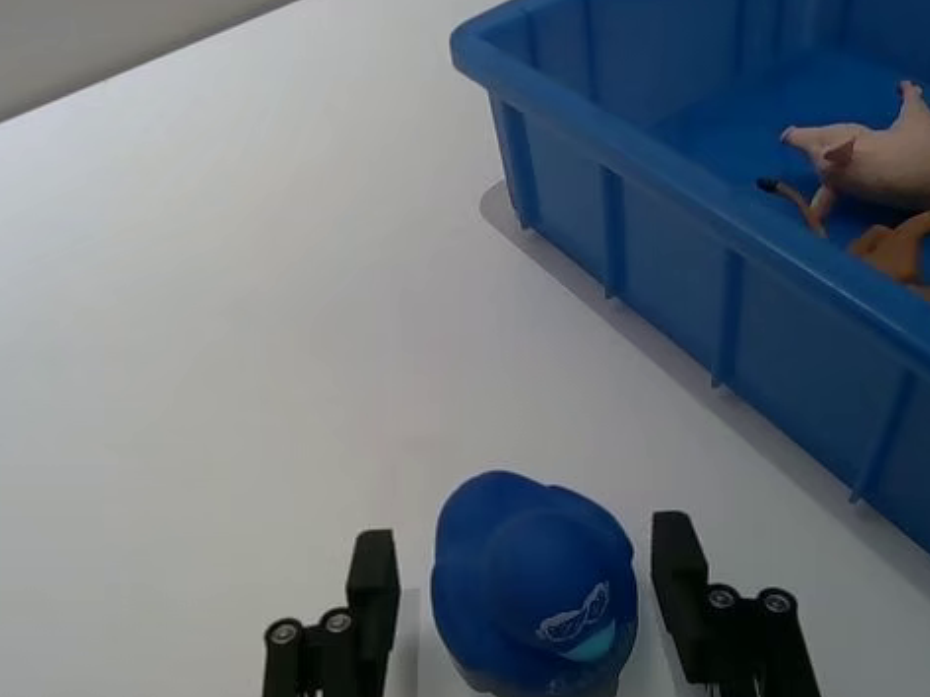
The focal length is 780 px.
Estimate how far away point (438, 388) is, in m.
0.227
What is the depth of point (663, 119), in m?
0.301
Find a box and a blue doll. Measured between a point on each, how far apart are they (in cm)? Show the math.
Box: pixel (663, 46), depth ≈ 28.1 cm
Blue doll: pixel (534, 591), depth ≈ 14.3 cm
Offset in the image plane ≈ 15.4 cm
Depth offset = 28.1 - 14.3 = 13.8 cm
Straight-line distance = √(offset in the image plane² + depth offset²) = √(15.4² + 13.8²) = 20.7 cm
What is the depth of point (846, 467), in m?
0.188
